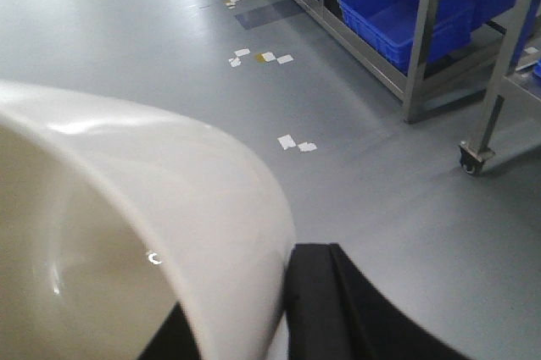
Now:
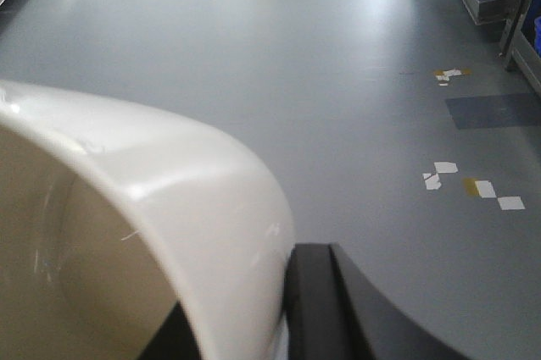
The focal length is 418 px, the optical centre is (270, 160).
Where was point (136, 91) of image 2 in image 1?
[94, 74]
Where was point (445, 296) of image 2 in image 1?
[380, 207]
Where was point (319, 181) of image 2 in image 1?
[270, 133]
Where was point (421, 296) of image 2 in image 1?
[360, 209]
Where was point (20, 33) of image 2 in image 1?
out of view
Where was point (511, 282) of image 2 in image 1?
[432, 190]
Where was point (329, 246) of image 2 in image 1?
on the gripper
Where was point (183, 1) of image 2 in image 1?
out of view
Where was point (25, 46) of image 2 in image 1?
out of view
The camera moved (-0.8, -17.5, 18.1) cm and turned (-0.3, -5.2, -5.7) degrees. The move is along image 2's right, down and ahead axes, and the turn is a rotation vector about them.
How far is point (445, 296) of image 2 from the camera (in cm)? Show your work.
In image 1: (380, 207)
Lens distortion: small
Corrected for the turn = (380, 207) rotated by (0.3, 5.2, 5.7) degrees = (416, 219)
Shift in y = 219 − 296 = -77 px
Pixels from centre = 219 − 160 = 59 px
Depth = (focal length × move down − pixels from centre × move ahead) / shift = (418 × (-17.5) − 59 × 18.1) / (-77) = (-7315 − 1067.9) / (-77) = -8382.9 / (-77) = 108.9 cm
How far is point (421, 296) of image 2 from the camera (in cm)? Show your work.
In image 1: (360, 209)
Lens distortion: small
Corrected for the turn = (360, 209) rotated by (0.3, 5.2, 5.7) degrees = (395, 219)
Shift in y = 219 − 296 = -77 px
Pixels from centre = 219 − 160 = 59 px
Depth = (focal length × move down − pixels from centre × move ahead) / shift = (418 × (-17.5) − 59 × 18.1) / (-77) = (-7315 − 1067.9) / (-77) = -8382.9 / (-77) = 108.9 cm
